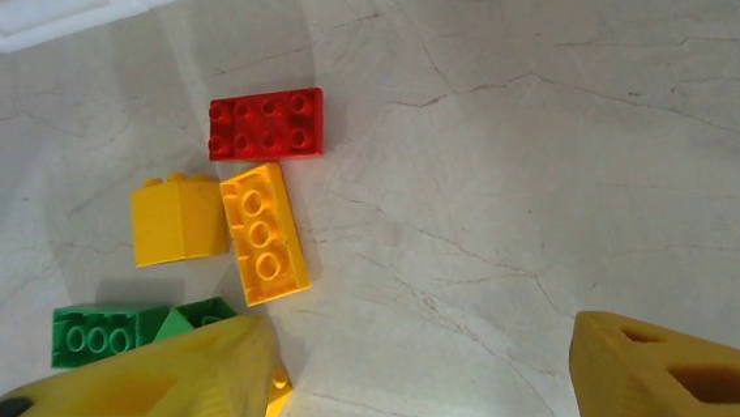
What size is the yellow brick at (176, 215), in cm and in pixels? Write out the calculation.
True size ≈ 4.2 cm
Edges: (170, 176), (183, 259)
Size in the image = √((183 - 170)² + (259 - 176)²) = 84 px
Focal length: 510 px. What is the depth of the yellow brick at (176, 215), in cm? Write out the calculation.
Depth = focal length × true size / size in the image = 510 × 4.2 / 84 = 25.5 cm
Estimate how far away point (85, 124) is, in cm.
32.1
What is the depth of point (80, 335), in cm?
28.1
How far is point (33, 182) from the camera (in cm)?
33.3
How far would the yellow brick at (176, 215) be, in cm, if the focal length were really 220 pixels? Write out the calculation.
Depth = focal length × true size / size in the image = 220 × 4.2 / 84 = 11.0 cm
